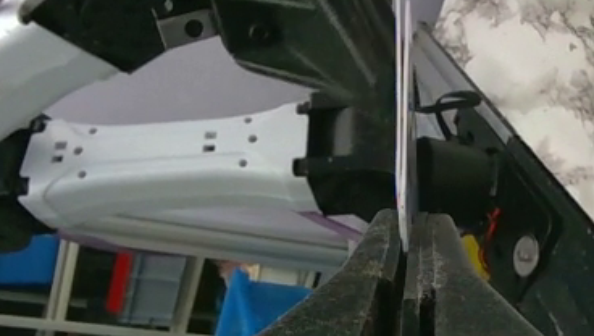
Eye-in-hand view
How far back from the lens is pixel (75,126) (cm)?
Roughly 52.3 centimeters.
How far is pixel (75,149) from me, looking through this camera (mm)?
Close to 509 millimeters.
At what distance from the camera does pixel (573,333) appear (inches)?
Somewhere near 15.7 inches.
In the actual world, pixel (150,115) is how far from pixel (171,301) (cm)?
I get 201.2 centimeters.
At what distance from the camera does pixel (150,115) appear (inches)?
Roughly 30.9 inches from the viewpoint.
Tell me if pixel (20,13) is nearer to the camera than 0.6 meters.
Yes
